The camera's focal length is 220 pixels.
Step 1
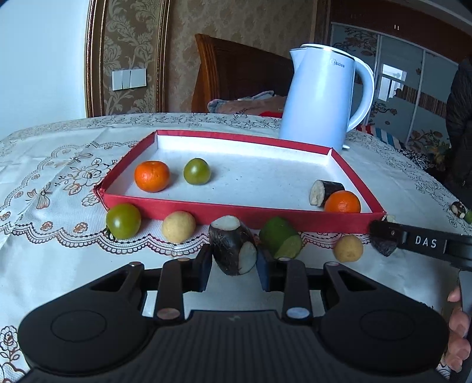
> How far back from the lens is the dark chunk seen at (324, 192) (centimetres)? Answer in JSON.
{"result_cm": 23.7}
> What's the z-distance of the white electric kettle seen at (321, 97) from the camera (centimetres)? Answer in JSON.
{"result_cm": 37.0}
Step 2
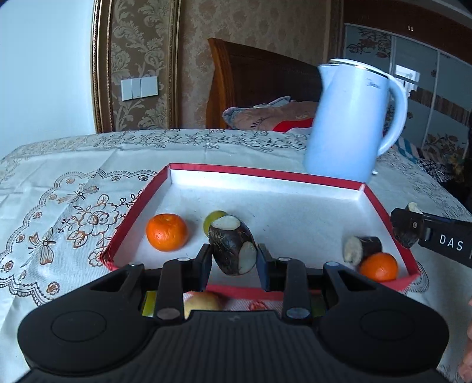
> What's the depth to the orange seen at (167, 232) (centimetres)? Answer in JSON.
{"result_cm": 20.7}
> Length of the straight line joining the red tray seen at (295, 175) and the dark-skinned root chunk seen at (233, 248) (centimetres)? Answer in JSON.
{"result_cm": 21.3}
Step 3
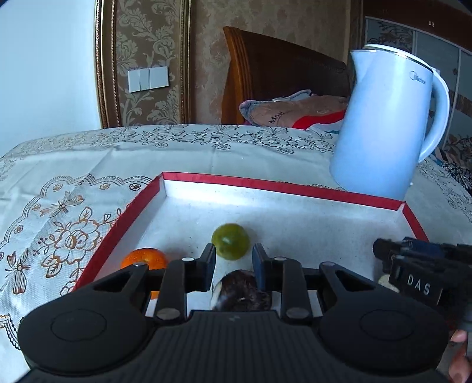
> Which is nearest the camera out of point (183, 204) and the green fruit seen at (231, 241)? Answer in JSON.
{"result": "green fruit seen at (231, 241)"}
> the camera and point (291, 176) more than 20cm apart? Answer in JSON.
{"result": true}
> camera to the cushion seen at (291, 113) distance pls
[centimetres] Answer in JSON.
{"result_cm": 94.2}
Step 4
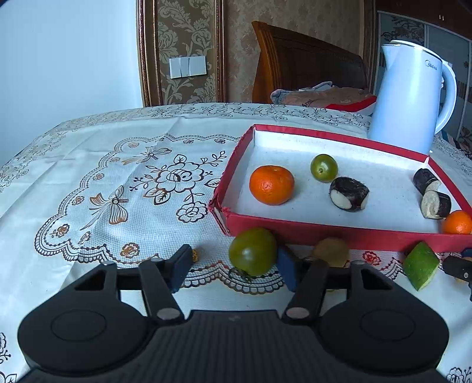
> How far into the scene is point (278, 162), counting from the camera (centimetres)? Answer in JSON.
{"result_cm": 28.3}
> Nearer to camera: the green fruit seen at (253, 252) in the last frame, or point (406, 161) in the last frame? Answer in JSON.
{"result": "green fruit seen at (253, 252) in the last frame"}
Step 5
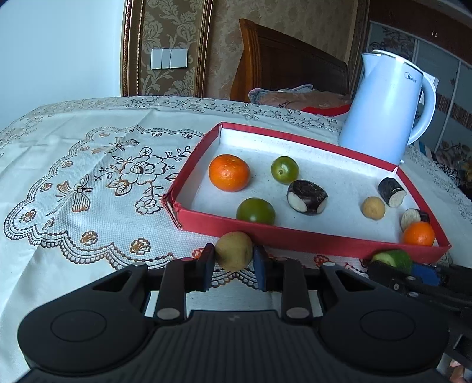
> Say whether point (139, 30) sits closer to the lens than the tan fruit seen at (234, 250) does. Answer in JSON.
{"result": false}
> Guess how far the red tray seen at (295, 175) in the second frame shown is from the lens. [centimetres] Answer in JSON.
{"result_cm": 31.6}
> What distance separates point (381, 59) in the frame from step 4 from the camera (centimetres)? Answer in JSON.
{"result_cm": 231.8}
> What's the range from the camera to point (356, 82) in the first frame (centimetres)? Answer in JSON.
{"result_cm": 272.0}
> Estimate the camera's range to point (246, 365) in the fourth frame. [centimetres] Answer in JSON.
{"result_cm": 4.1}
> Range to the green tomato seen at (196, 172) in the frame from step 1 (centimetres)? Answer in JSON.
{"result_cm": 26.2}
